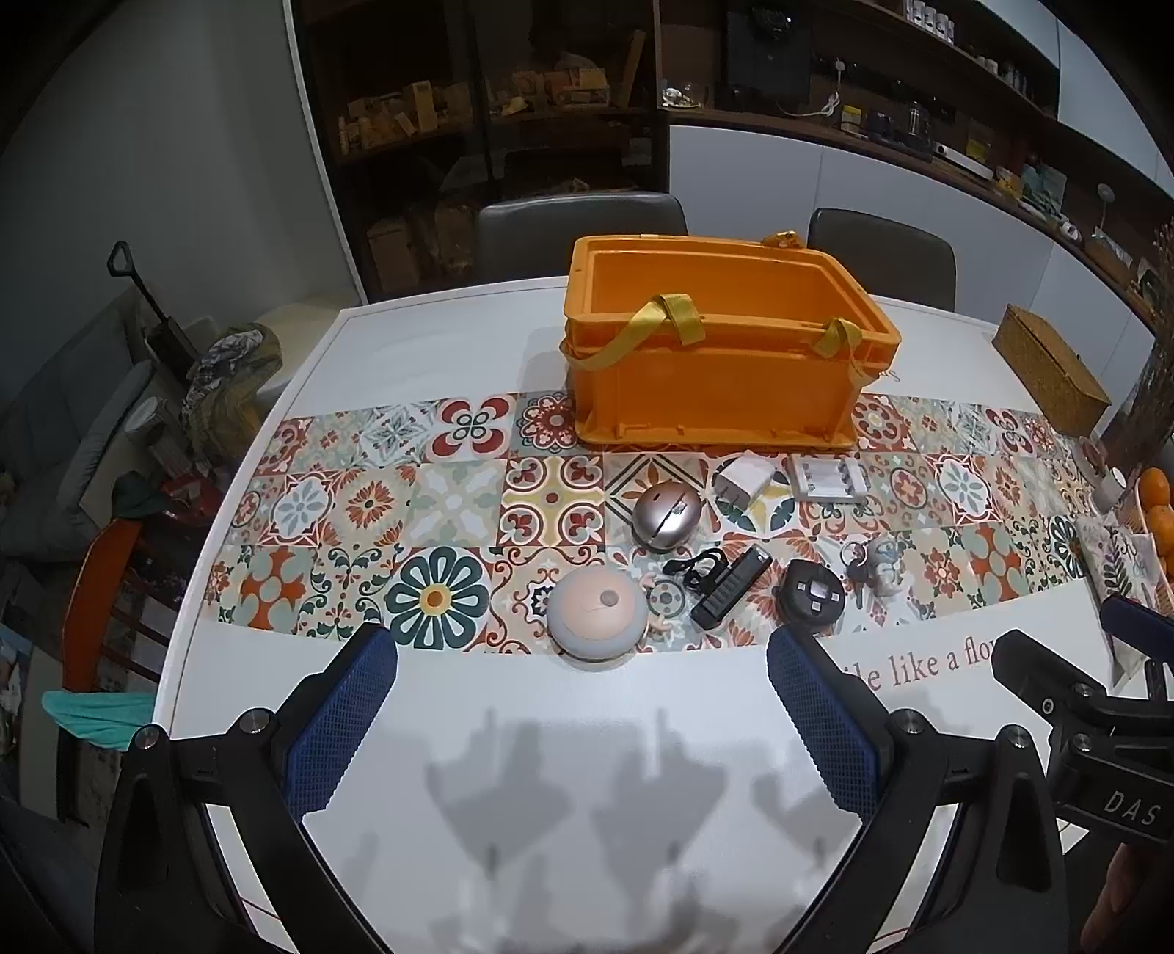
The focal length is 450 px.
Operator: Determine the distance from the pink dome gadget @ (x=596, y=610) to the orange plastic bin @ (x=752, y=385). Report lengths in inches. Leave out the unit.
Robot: 9.2
